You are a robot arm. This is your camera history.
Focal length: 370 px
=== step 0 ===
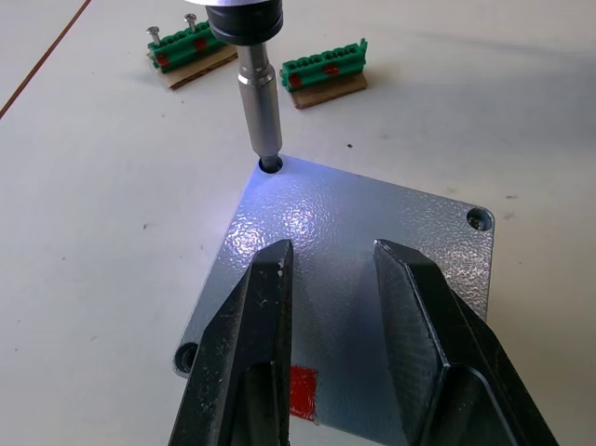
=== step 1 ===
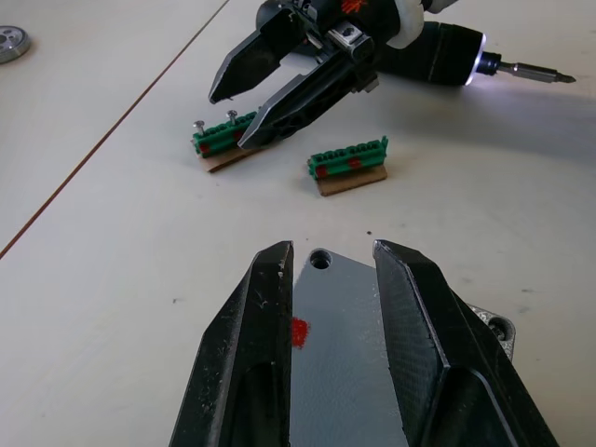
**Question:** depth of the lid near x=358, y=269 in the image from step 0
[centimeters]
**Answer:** 10

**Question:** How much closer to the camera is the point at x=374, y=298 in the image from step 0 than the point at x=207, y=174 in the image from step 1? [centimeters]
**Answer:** 13

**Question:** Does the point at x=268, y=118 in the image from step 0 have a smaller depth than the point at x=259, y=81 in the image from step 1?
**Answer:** Yes

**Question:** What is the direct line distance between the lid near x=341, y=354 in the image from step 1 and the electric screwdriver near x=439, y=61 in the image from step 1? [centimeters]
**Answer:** 23

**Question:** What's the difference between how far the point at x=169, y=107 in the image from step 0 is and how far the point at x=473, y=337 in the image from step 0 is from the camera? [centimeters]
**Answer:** 14

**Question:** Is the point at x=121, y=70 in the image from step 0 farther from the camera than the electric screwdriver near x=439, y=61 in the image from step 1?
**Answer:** No

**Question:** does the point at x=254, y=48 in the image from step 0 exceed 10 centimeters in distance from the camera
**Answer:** No

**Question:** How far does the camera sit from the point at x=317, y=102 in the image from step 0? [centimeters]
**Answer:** 20

